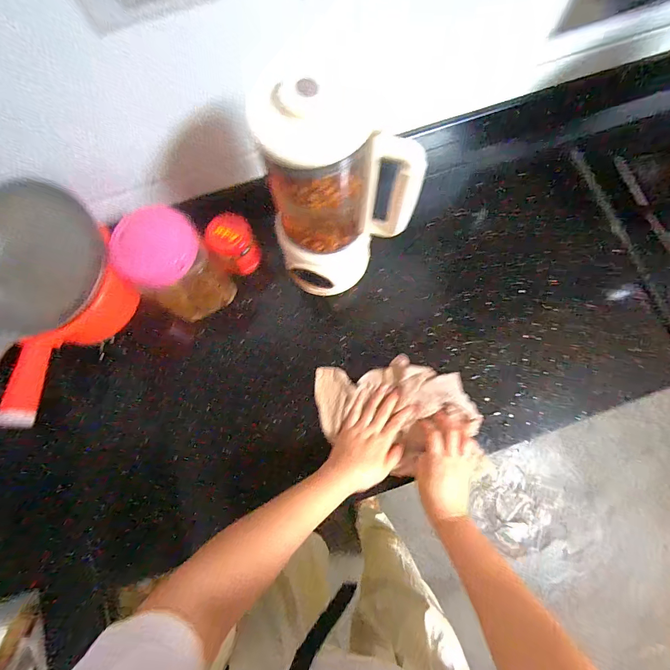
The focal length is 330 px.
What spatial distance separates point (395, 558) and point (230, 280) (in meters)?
0.701

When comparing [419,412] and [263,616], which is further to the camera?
[263,616]

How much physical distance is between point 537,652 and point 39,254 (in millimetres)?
842

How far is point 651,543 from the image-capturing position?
1.218 meters

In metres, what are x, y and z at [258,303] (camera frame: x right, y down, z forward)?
(-0.139, -0.058, 0.605)

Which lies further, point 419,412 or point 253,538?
point 419,412

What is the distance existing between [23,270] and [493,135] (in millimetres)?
879

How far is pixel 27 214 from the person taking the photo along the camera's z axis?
1.646ft

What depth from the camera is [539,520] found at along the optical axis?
1.214 meters

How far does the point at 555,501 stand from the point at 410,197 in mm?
1362

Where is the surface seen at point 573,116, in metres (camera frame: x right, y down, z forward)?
(0.446, -0.409, 0.623)

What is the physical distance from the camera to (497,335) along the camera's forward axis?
58.1 cm

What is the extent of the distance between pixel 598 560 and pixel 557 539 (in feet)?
0.441

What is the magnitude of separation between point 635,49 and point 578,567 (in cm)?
146.1

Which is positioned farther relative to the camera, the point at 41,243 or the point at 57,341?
the point at 41,243

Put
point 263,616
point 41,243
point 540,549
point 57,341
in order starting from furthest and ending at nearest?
1. point 540,549
2. point 263,616
3. point 41,243
4. point 57,341

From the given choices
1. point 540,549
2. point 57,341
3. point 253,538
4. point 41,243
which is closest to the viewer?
point 253,538

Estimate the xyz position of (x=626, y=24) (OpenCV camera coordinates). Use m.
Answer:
(0.460, -0.491, 0.525)

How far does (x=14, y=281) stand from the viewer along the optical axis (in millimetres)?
520

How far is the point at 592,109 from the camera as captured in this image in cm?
60.7

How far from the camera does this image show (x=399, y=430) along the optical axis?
20.69 inches

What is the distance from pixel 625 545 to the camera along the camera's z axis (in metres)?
1.239

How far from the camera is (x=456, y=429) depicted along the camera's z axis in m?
0.500
